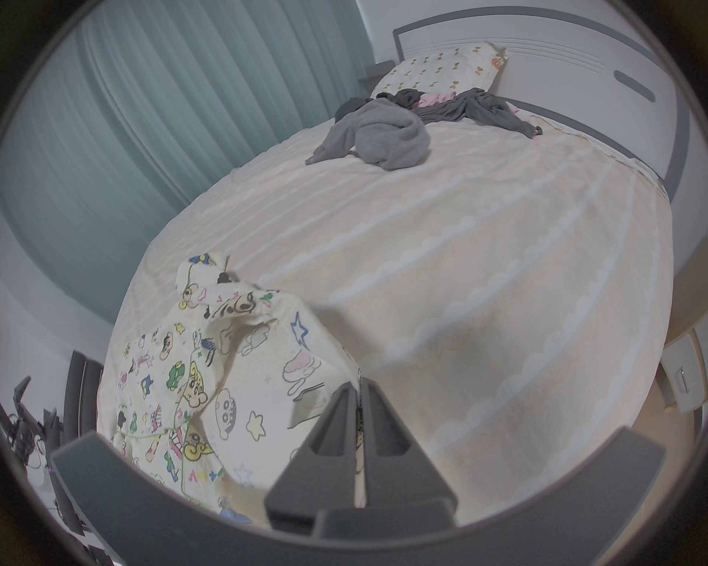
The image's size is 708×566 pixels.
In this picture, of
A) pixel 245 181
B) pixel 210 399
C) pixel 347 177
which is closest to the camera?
pixel 210 399

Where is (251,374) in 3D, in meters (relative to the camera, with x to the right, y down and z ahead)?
(-0.093, 0.084, 0.151)

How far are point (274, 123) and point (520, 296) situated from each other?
1.518 m

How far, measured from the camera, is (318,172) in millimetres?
383

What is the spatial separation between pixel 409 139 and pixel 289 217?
244 mm

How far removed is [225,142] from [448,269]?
1478 millimetres

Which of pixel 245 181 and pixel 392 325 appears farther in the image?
pixel 245 181

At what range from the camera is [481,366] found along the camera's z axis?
12.1 centimetres

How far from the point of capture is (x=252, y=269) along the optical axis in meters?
0.266

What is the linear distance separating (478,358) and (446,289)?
68mm

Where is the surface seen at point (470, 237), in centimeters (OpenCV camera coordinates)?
(13.0, -5.0, 18.6)

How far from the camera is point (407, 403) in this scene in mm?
124

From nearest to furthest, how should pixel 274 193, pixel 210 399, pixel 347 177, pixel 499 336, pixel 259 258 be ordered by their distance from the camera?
pixel 499 336, pixel 210 399, pixel 259 258, pixel 347 177, pixel 274 193

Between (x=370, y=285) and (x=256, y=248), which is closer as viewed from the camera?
(x=370, y=285)

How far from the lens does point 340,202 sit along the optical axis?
0.941 feet

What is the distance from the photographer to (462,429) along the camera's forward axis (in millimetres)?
101

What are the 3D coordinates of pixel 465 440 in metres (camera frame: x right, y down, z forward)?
(0.078, 0.109, 0.096)

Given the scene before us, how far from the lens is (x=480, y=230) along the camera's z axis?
188mm

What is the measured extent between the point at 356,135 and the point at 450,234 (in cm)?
29.6

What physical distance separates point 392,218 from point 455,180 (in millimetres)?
124

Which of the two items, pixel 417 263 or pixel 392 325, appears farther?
pixel 417 263

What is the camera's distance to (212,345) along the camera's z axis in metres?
0.159

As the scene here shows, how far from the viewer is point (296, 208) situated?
321 millimetres
